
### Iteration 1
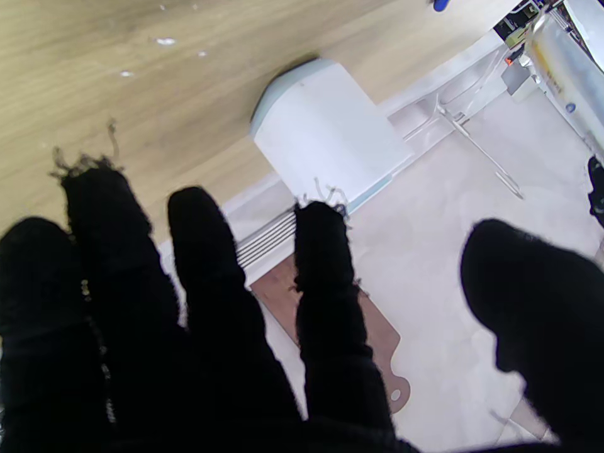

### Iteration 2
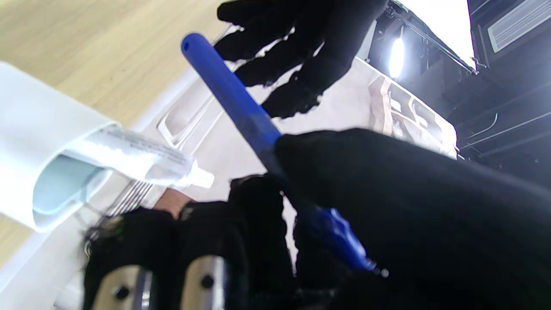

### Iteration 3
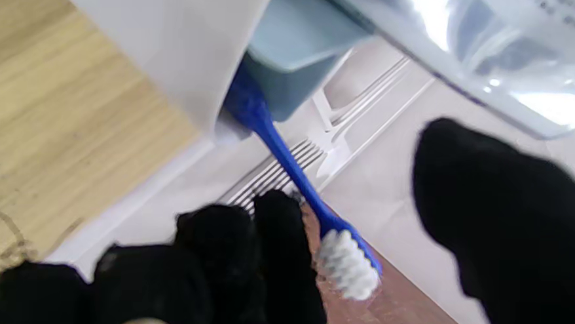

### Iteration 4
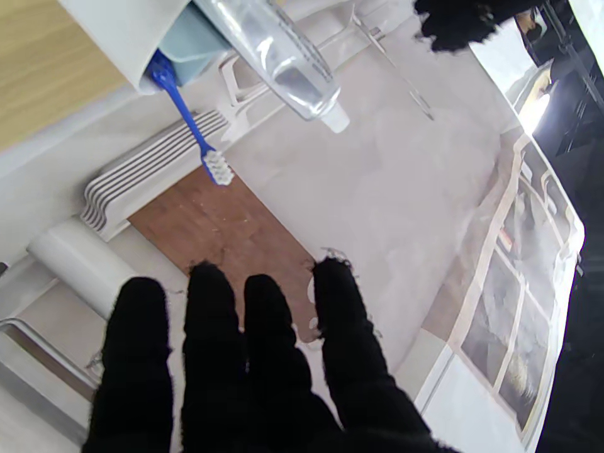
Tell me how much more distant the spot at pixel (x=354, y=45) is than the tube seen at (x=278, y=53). Approximately 514 mm.
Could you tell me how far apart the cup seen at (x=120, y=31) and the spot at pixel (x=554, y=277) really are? About 1085 mm apart.
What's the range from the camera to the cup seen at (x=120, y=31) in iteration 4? The camera is 177 mm from the cup seen at (x=120, y=31) in iteration 4.
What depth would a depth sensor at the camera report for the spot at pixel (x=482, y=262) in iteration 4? The depth is 760 mm.
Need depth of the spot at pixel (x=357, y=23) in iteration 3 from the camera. The camera is 117 mm from the spot at pixel (x=357, y=23) in iteration 3.
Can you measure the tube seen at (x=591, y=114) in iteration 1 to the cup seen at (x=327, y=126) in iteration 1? Roughly 229 mm.
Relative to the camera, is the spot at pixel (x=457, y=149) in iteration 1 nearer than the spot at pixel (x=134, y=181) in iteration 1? No.
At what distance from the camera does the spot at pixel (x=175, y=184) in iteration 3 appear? Roughly 380 mm.
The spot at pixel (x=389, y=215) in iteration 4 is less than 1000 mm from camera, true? Yes.
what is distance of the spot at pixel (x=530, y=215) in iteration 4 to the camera Roughly 899 mm from the viewpoint.
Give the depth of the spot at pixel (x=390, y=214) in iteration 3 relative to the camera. The spot at pixel (x=390, y=214) in iteration 3 sits about 478 mm away.
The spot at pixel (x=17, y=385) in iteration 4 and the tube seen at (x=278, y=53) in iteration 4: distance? Roughly 457 mm in a straight line.
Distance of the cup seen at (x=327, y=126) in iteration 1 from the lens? The camera is 271 mm from the cup seen at (x=327, y=126) in iteration 1.
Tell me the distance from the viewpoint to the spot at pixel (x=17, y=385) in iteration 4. Maybe 396 mm.
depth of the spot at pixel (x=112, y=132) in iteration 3 254 mm, roughly.
